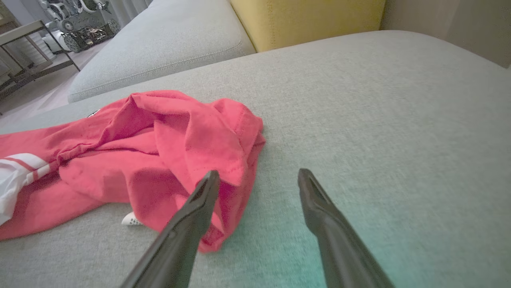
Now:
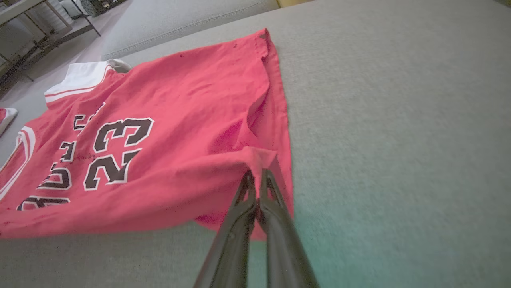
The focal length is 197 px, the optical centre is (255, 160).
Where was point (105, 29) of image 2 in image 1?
[85, 64]
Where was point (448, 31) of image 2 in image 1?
[426, 79]
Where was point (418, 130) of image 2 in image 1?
[415, 201]
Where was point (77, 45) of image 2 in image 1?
[55, 79]
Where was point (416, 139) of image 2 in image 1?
[415, 214]
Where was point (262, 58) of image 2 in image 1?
moved
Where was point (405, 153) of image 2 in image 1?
[404, 233]
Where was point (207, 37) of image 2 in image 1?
[176, 82]
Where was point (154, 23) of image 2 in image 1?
[127, 63]
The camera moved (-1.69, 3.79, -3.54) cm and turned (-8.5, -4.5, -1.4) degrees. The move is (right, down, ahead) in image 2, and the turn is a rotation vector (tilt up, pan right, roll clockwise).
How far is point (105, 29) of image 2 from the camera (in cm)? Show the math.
Same point in image 1: (85, 64)
Lens distortion: too large to triangulate
Depth by eye ≈ 193.7 cm
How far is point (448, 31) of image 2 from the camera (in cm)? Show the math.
Same point in image 1: (426, 79)
Lens distortion: too large to triangulate
Depth by eye ≈ 22.4 cm
